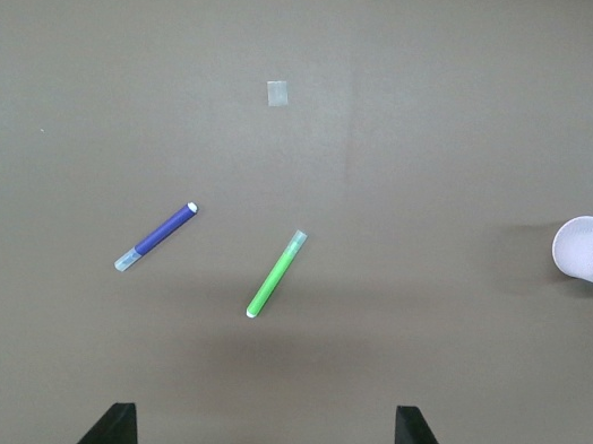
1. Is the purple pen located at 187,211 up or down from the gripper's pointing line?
up
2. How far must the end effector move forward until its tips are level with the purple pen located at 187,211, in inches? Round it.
16 in
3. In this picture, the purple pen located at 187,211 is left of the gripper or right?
left
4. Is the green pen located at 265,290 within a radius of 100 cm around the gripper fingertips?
yes
